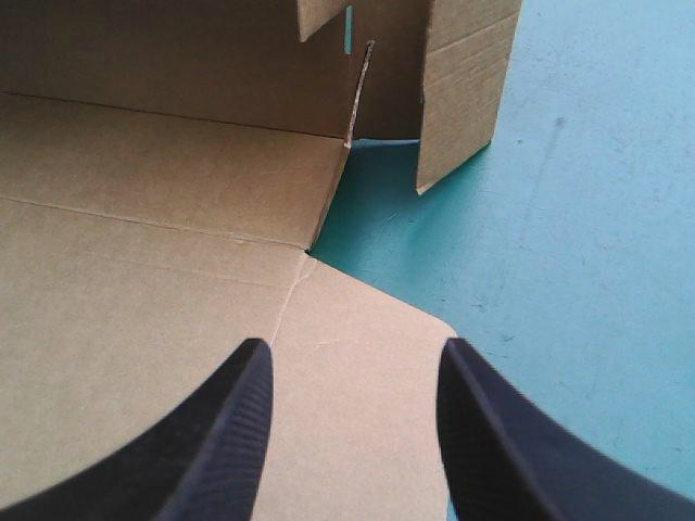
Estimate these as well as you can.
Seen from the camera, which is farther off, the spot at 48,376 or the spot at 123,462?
the spot at 48,376
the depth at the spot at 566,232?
approximately 33.3 centimetres
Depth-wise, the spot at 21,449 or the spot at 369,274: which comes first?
the spot at 21,449
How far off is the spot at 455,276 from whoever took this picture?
approximately 31.4 centimetres
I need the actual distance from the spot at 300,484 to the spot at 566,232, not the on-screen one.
approximately 21.3 centimetres
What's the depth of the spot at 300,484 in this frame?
approximately 24.3 centimetres
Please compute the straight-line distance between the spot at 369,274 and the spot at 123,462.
approximately 24.7 centimetres
